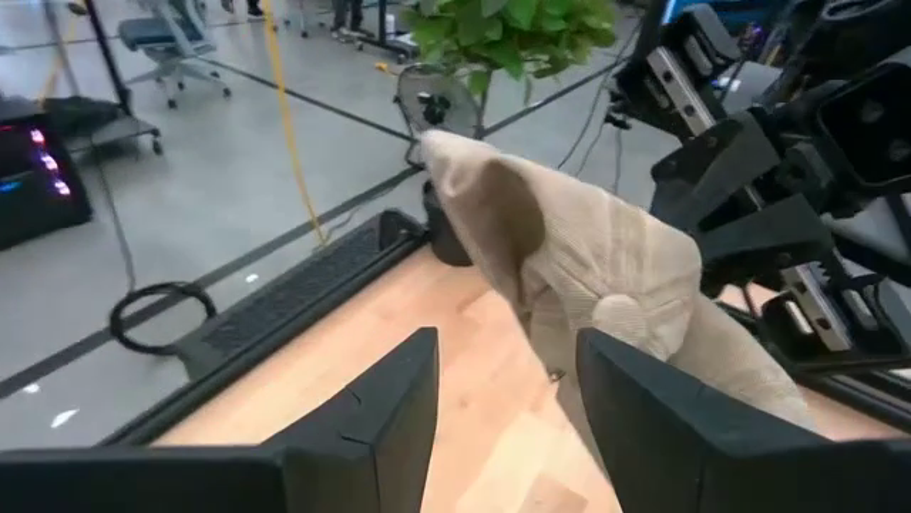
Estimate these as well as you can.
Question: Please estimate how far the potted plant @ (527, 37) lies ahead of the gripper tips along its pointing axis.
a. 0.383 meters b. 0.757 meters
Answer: a. 0.383 meters

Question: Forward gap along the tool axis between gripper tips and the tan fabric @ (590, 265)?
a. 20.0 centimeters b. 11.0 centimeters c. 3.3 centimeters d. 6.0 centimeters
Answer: c. 3.3 centimeters

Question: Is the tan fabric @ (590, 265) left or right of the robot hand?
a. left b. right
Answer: b. right

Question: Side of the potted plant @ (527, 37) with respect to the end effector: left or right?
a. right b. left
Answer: a. right

